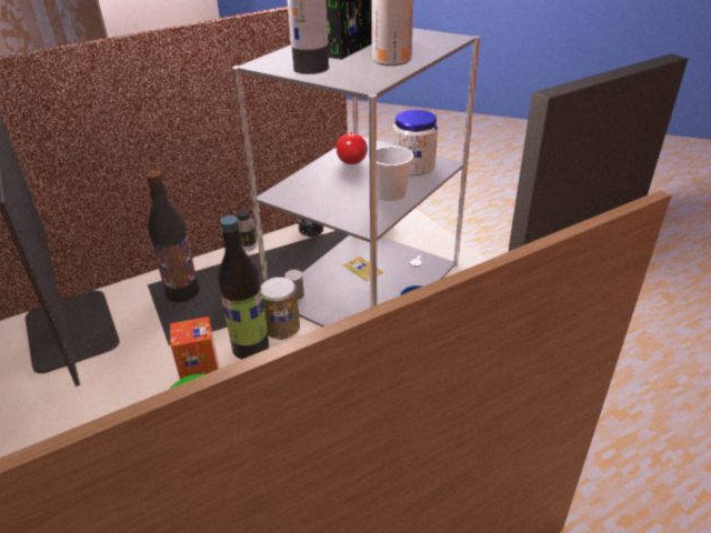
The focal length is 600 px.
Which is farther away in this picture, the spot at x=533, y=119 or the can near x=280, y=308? The spot at x=533, y=119.
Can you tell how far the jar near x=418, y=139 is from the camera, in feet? 3.8 feet.
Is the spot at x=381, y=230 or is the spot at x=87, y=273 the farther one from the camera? The spot at x=87, y=273.
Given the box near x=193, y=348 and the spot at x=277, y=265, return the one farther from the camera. The spot at x=277, y=265.
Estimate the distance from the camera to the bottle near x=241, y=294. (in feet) 3.5 feet.
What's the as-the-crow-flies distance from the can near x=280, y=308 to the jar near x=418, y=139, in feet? 1.4 feet.
